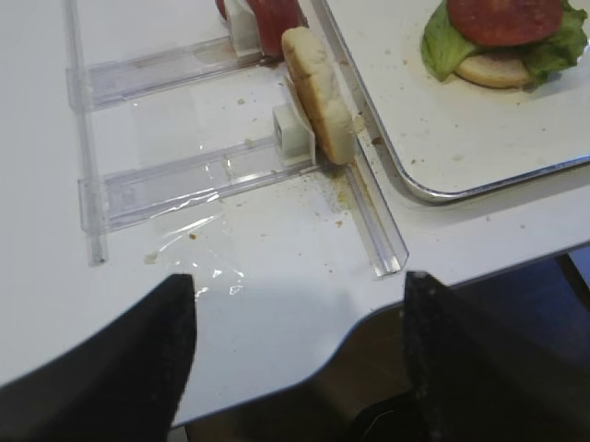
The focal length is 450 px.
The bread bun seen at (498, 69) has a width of 1.0 in.
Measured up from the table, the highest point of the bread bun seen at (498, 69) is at 0.7 in.
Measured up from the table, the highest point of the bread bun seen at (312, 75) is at 3.6 in.
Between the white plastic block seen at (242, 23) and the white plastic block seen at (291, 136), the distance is 3.9 in.
